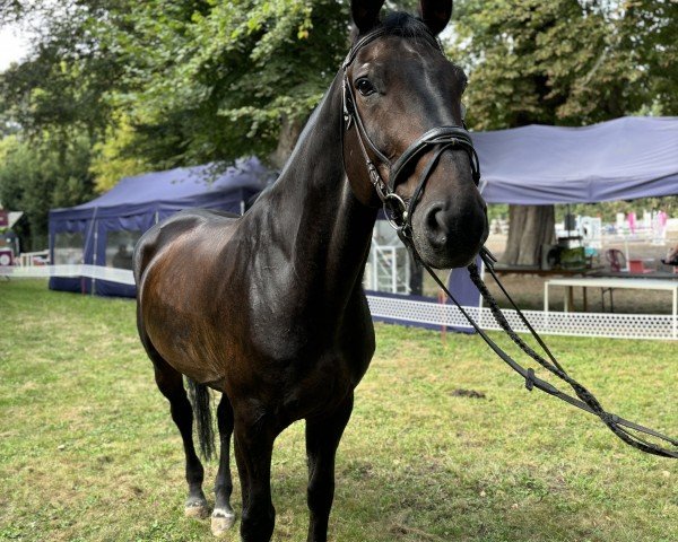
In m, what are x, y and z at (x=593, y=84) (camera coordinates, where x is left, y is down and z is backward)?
(-5.70, -4.18, -13.15)

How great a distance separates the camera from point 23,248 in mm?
33531

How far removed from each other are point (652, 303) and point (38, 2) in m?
17.0

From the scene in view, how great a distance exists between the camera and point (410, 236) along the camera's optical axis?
1.58 m

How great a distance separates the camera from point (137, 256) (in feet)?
12.5

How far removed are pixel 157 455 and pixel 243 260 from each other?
286 centimetres

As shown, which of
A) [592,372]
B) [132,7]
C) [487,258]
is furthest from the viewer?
[132,7]

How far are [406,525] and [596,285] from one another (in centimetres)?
690

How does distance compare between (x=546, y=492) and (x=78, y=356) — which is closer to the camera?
(x=546, y=492)

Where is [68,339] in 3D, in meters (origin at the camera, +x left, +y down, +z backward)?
(4.42, 1.12, -9.59)

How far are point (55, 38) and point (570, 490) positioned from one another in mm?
17516

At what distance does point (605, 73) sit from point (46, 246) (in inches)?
1142

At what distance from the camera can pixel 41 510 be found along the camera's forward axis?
12.0 feet

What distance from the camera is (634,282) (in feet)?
29.2

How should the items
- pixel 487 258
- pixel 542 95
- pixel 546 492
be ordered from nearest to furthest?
pixel 487 258, pixel 546 492, pixel 542 95

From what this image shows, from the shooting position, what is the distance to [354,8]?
176cm

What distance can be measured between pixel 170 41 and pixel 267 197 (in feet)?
31.6

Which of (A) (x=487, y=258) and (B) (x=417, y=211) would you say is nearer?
(B) (x=417, y=211)

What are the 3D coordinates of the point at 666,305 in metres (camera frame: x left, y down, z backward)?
(-6.42, 0.68, -11.53)

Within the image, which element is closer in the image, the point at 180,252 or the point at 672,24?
the point at 180,252

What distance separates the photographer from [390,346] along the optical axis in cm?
849

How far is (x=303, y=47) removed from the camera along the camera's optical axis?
35.7 feet

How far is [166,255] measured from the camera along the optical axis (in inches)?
128
